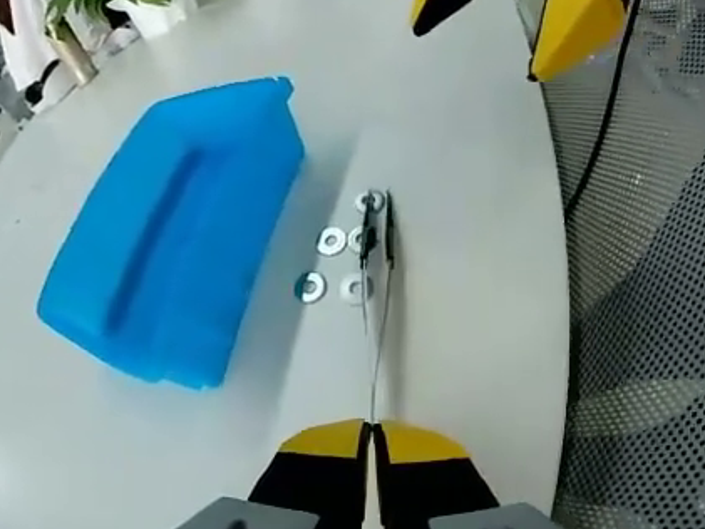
How far would I have to move to get from the spot at <578, 12> to the blue rectangular container seen at <173, 235> in a straight line?
A. 14.2 centimeters B. 24.5 centimeters
B
Quick one: depth of the spot at <347, 2>?
A. 16.8 centimeters B. 35.3 centimeters
B
Does the camera see the spot at <250, 297> at a greater distance than the blue rectangular container seen at <173, 235>?
A. No B. Yes
A
Between the spot at <146, 278> and the spot at <578, 12>, which is nearer the lens?
A. the spot at <578, 12> B. the spot at <146, 278>
A
I want to know how far the spot at <347, 2> is from the spot at <141, 156>.
A. 32.2 centimeters B. 65.1 centimeters C. 45.8 centimeters D. 22.6 centimeters
A
